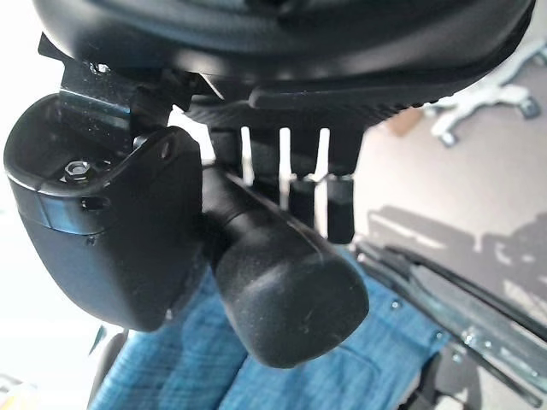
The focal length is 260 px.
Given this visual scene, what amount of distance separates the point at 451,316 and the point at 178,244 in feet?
1.062

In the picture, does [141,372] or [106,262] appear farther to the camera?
[141,372]

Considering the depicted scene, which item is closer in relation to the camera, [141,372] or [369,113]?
[369,113]

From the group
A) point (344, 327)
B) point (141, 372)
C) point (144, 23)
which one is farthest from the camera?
point (141, 372)

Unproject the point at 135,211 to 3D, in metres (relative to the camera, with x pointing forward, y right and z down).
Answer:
(0.062, -0.033, 0.000)

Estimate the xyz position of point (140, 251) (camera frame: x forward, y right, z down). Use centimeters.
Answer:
(6.6, -3.4, 1.0)

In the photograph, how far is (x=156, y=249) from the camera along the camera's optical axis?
2.76 inches

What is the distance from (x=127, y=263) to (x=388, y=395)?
0.987 feet

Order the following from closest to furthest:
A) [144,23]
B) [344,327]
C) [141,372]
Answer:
1. [144,23]
2. [344,327]
3. [141,372]

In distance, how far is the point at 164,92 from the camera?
0.211 feet

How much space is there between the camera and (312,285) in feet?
0.198

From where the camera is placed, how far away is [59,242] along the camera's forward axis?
2.42 inches

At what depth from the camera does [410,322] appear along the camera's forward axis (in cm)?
26.7

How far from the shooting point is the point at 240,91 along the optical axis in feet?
0.211

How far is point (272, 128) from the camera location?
92 millimetres

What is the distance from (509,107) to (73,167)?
1.154 metres

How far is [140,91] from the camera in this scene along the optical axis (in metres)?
0.061

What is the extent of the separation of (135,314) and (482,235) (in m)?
0.846

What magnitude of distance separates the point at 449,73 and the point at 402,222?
34.83 inches

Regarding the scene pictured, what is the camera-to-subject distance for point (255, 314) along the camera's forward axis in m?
0.061

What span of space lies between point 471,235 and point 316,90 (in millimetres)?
827

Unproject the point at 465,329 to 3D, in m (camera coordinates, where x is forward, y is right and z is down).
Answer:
(0.282, 0.214, 0.129)

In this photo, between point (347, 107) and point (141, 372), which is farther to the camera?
point (141, 372)
